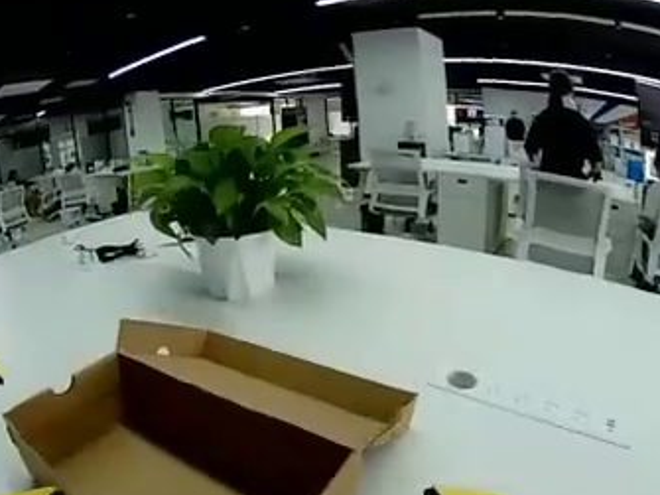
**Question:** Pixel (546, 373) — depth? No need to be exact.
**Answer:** Around 0.5 m

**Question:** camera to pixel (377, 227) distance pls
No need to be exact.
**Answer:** Around 3.9 m

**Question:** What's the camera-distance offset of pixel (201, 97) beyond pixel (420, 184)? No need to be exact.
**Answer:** Around 2.4 m

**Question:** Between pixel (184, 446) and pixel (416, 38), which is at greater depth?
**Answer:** Pixel (416, 38)

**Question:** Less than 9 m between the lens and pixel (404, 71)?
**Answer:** Yep

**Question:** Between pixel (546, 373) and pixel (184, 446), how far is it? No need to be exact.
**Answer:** Around 0.5 m

